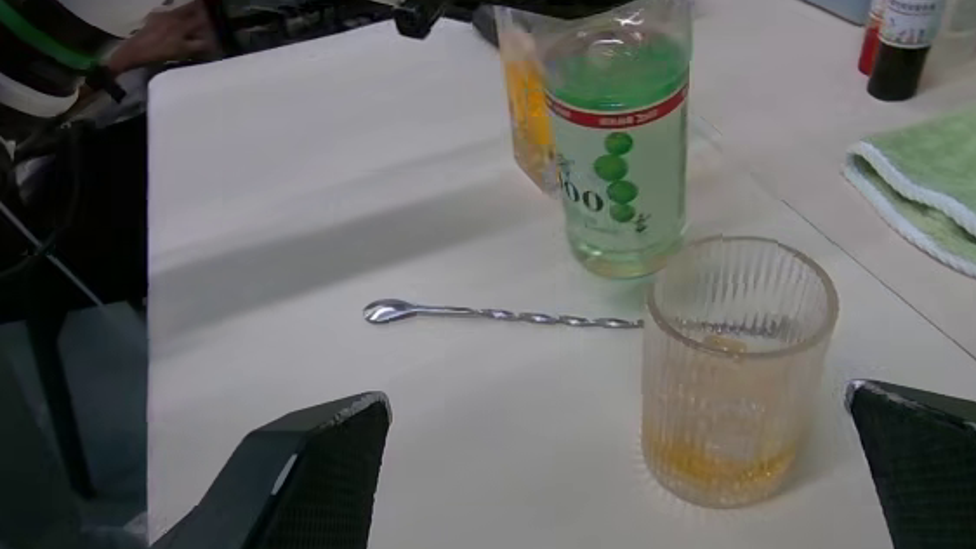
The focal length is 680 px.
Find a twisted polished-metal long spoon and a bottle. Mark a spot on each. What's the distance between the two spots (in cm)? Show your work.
Twisted polished-metal long spoon: at (388, 310), depth ≈ 39.3 cm
Bottle: at (619, 63), depth ≈ 28.2 cm
Offset across the image ≈ 15.5 cm
Depth offset = 39.3 - 28.2 = 11.1 cm
Total distance = sqrt(offset across the image^2 + depth offset^2) = sqrt(15.5^2 + 11.1^2) = 19.1 cm
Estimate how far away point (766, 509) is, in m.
0.296
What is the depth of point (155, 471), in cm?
32.6
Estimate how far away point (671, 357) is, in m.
0.258
